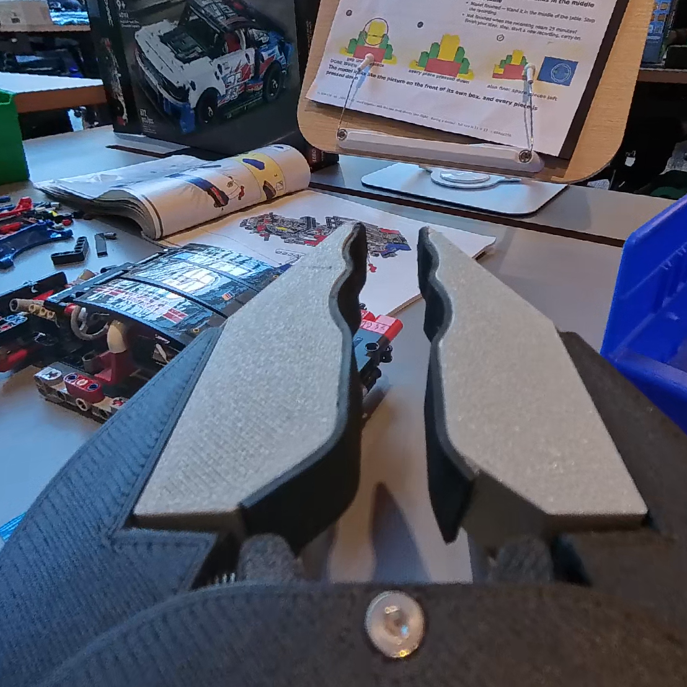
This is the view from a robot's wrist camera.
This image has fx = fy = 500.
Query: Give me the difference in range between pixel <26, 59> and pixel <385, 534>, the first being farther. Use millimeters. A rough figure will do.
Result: 3223 millimetres
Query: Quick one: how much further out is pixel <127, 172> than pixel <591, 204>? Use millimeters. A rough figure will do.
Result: 139 millimetres
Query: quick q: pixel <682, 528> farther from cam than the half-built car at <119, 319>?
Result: no
